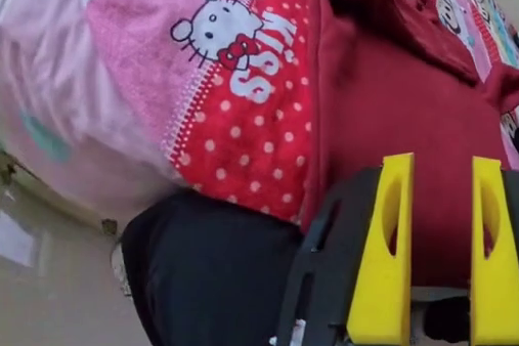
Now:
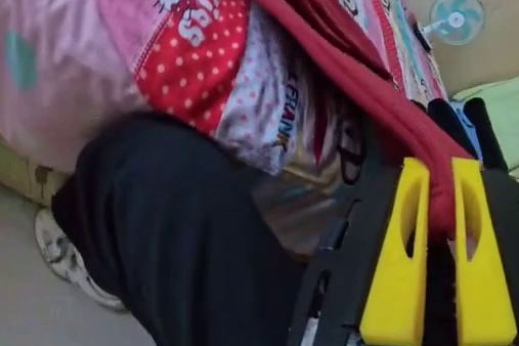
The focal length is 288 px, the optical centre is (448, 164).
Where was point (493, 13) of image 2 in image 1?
out of view
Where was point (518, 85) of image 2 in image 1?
out of view
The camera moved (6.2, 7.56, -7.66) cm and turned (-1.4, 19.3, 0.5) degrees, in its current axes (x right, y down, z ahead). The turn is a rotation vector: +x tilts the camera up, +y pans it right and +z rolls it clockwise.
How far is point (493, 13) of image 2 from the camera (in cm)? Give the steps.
In image 1: out of view, so can't triangulate
Depth by eye ≈ 197.3 cm
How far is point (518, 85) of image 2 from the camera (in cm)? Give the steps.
In image 1: out of view, so can't triangulate
Depth by eye ≈ 259.0 cm
